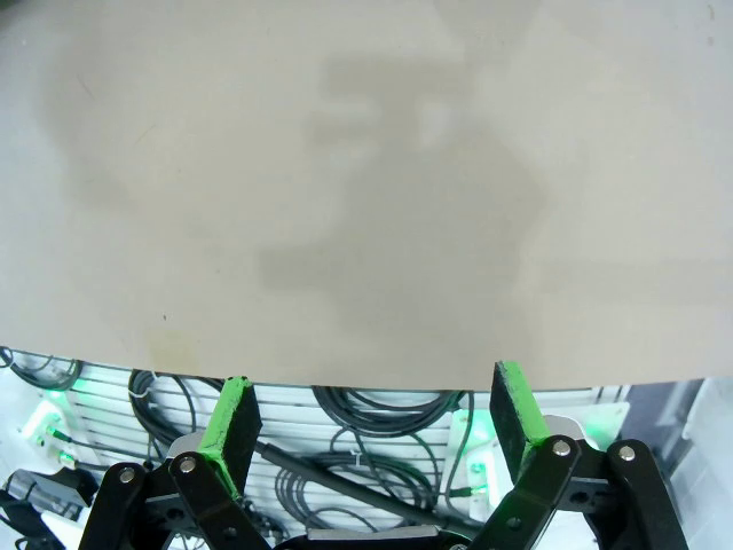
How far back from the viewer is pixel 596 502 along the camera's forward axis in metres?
0.084

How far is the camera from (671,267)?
0.233 metres

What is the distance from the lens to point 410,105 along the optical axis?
8.21 inches

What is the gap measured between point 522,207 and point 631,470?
177 mm

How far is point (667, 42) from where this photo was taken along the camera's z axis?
0.172 m

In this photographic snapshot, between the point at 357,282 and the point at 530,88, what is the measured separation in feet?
0.504

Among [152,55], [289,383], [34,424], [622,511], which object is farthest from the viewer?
[34,424]

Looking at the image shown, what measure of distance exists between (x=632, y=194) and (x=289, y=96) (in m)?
0.212

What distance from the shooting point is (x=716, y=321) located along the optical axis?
0.811 feet

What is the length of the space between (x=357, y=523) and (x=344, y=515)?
29 mm

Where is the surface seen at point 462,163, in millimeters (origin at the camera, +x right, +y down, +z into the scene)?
(52, -68, 220)

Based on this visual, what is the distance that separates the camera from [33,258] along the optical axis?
0.266m

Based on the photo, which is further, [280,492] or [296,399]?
[280,492]

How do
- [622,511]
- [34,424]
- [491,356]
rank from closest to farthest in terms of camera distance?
[622,511], [491,356], [34,424]

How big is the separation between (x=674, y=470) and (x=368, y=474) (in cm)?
182.9

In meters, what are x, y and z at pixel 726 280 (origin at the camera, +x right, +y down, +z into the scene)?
(0.276, -0.004, 0.232)

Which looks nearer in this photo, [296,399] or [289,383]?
[289,383]

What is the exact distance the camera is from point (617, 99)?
19.3 centimetres

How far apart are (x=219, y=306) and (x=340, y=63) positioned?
0.173 meters

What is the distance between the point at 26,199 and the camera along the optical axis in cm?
24.4

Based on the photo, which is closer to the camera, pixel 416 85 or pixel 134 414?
pixel 416 85

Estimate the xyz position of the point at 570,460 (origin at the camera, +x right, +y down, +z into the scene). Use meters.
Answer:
(0.047, 0.040, 0.083)

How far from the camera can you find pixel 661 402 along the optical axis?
1.400 meters
